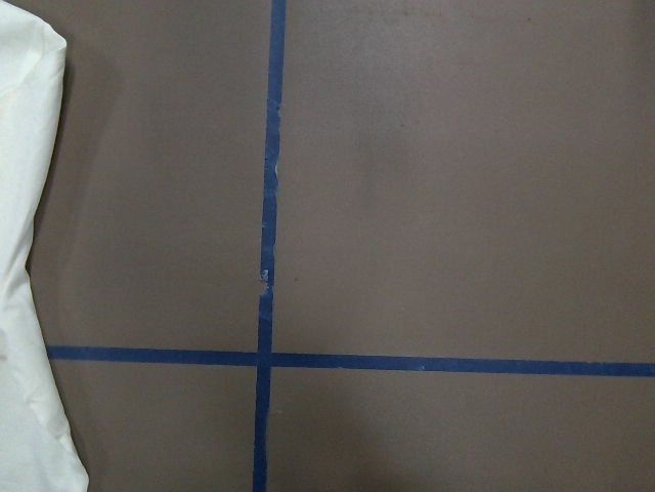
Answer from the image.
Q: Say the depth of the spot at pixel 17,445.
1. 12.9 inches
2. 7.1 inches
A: 1. 12.9 inches
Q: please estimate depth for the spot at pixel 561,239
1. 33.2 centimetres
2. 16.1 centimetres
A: 1. 33.2 centimetres
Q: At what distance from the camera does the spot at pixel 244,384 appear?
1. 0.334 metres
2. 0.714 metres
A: 1. 0.334 metres
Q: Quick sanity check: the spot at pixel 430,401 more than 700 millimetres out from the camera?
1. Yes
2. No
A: 2. No
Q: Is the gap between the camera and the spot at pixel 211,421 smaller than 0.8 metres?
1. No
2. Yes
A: 2. Yes
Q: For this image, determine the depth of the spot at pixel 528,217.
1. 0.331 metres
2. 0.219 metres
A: 1. 0.331 metres
